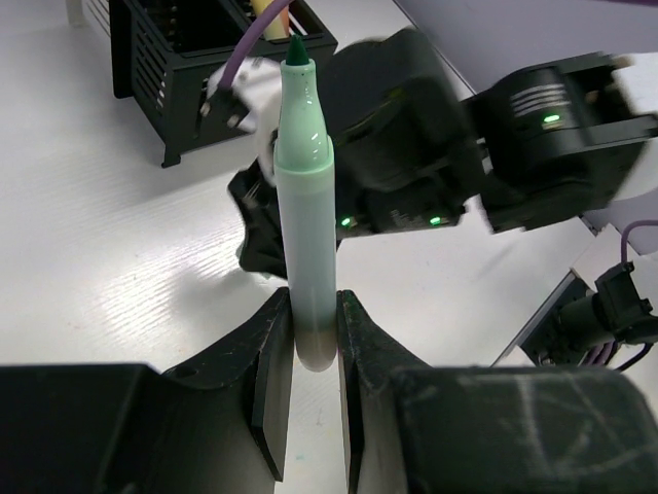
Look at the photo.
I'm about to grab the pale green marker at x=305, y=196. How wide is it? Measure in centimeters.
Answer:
The pale green marker at x=305, y=196: about 1.4 centimeters.
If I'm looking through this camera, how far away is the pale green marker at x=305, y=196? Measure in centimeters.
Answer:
Approximately 9.3 centimeters.
